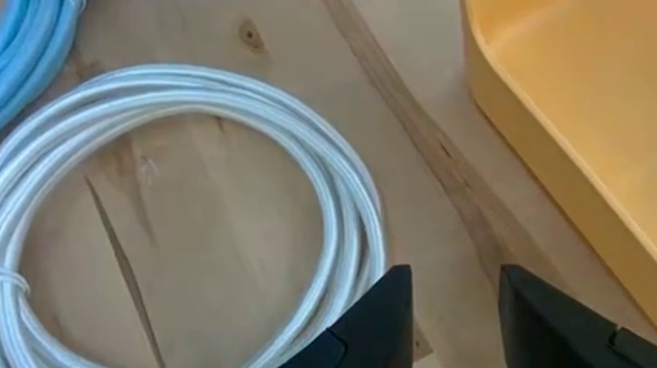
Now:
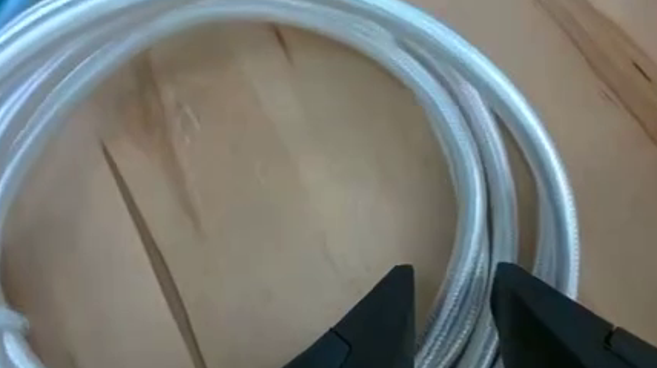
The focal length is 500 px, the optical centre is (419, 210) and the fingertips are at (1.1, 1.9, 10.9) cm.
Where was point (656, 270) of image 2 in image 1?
[444, 275]
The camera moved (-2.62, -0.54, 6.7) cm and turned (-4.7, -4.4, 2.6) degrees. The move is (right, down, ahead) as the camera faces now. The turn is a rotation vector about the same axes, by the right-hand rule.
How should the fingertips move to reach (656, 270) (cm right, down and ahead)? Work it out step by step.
In image 1: (444, 275)
Lens distortion: small
Corrected for the turn = (444, 275) rotated by (4.7, 4.4, -2.6) degrees = (484, 232)
Disparity in x = 484 − 656 = -172 px
Pixels from centre = 484 − 419 = 65 px
Depth = (focal length × move right − pixels from centre × move ahead) ÷ disparity = (500 × (-2.62) − 65 × 6.7) ÷ (-172) = (-1310 − 435.5) ÷ (-172) = -1745.5 ÷ (-172) = 10.1 cm
Right of the camera = (x − centre x) × depth ÷ focal length = (656 − 419) × 10.1 ÷ 500 = 4.8 cm
Down from the camera = (y − centre y) × depth ÷ focal length = (270 − 210) × 10.1 ÷ 500 = 1.2 cm
From the fingertips = (right, down, depth) − fingertips = (4.8, 1.2, 10.1) − (1.1, 1.9, 10.9) = (3.7, -0.7, -0.8) cm
Would the fingertips close on that exact spot? maybe
